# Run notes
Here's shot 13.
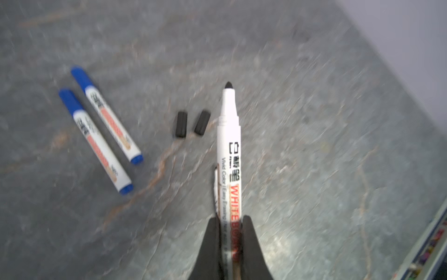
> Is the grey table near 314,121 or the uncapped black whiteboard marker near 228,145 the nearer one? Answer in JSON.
{"estimate": "uncapped black whiteboard marker"}
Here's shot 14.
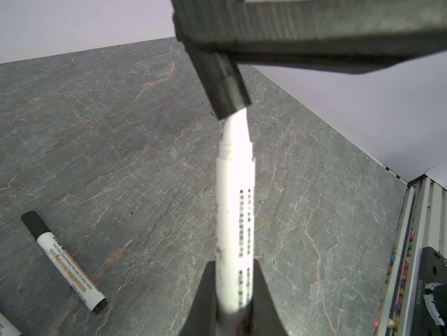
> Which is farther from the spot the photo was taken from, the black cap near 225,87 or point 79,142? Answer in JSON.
{"estimate": "point 79,142"}
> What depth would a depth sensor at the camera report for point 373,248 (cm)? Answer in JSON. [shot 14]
{"estimate_cm": 31.7}
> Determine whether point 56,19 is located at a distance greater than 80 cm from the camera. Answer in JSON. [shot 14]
{"estimate": false}
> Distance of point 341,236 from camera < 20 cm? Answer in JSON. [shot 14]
{"estimate": false}
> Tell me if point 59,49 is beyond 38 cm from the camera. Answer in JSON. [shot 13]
{"estimate": false}
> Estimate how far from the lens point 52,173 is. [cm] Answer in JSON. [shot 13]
{"estimate_cm": 16.6}
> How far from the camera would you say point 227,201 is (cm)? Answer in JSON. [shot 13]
{"estimate_cm": 8.5}
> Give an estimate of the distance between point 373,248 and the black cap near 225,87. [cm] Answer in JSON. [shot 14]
{"estimate_cm": 39.4}
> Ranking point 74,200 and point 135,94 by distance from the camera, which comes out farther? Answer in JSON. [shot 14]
{"estimate": "point 135,94"}
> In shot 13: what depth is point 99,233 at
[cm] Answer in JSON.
{"estimate_cm": 15.9}
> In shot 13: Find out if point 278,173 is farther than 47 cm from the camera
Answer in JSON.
{"estimate": false}
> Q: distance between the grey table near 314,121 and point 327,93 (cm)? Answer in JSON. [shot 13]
{"estimate_cm": 7.9}
